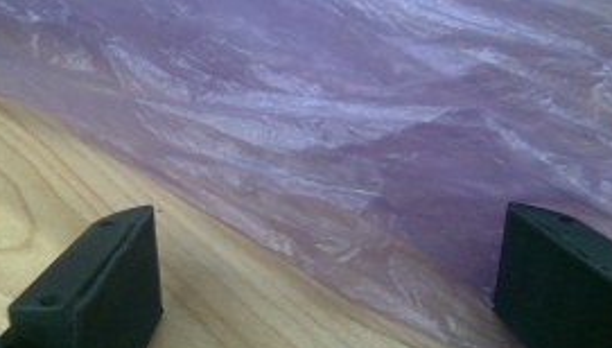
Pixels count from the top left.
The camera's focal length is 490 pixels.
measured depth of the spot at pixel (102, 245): 2.9 inches
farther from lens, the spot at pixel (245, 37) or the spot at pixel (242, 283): The spot at pixel (245, 37)
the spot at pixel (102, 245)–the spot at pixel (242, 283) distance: 1.4 inches
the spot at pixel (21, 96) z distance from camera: 5.1 inches
